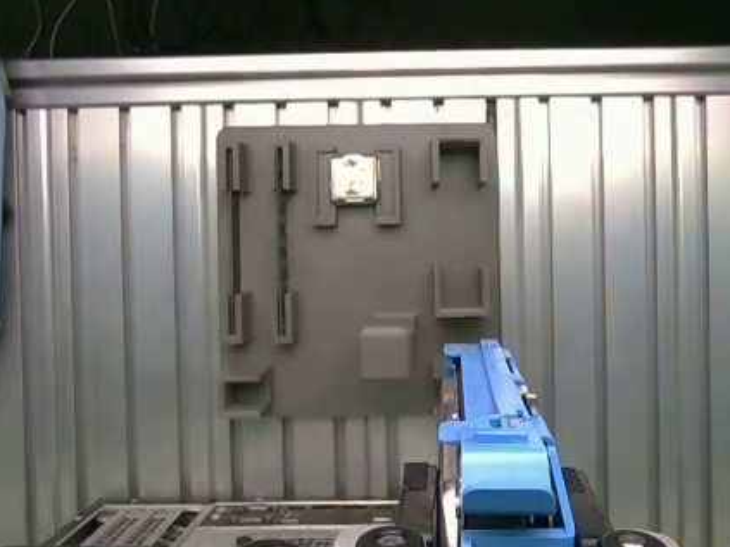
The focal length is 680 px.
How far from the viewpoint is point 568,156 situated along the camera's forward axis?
0.50 metres

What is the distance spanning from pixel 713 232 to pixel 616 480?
205 mm

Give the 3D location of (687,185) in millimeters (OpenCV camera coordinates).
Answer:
(246, -67, 495)

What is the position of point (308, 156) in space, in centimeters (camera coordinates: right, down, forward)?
(-4.1, -8.7, 50.9)

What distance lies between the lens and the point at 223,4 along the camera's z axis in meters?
1.36

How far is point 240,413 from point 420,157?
22.3 cm

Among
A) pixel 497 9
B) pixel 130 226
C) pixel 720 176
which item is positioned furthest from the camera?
pixel 497 9

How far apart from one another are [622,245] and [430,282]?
14.9cm

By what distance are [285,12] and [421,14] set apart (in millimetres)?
269

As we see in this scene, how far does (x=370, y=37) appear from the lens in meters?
1.33

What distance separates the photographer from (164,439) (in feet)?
1.79

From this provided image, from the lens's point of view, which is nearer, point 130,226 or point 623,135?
point 623,135

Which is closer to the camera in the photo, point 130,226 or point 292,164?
point 292,164

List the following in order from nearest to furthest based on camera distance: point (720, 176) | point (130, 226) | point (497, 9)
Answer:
point (720, 176), point (130, 226), point (497, 9)

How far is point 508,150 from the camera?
1.666 feet

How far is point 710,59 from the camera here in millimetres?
486

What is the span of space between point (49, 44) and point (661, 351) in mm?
1346

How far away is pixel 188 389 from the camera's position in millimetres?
542

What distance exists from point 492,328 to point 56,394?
1.109 ft

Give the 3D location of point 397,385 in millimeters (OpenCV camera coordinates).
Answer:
(25, 84, 518)

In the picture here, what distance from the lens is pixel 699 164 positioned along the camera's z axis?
0.49 meters

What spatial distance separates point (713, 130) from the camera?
491 mm

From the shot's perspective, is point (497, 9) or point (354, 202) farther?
point (497, 9)
